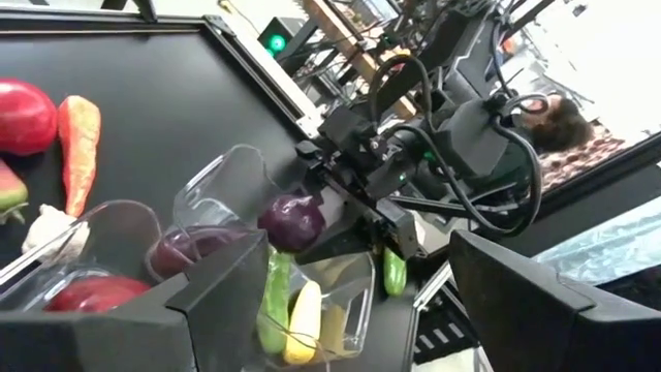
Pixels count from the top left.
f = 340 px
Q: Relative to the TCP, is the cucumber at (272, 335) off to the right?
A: No.
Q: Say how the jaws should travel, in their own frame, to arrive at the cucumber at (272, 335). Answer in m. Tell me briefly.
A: Go 0.075 m left, 0.212 m down and 0.183 m forward.
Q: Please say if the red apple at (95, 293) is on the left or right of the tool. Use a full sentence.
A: The lateral correction needed for the red apple at (95, 293) is to the left.
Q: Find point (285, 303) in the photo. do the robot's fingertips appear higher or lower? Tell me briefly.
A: In the photo, the robot's fingertips appear higher than point (285, 303).
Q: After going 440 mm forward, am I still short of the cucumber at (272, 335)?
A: No.
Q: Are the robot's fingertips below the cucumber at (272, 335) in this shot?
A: No.
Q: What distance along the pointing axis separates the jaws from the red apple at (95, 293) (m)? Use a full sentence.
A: Along where the gripper points, the separation between its tips and the red apple at (95, 293) is 0.115 m.
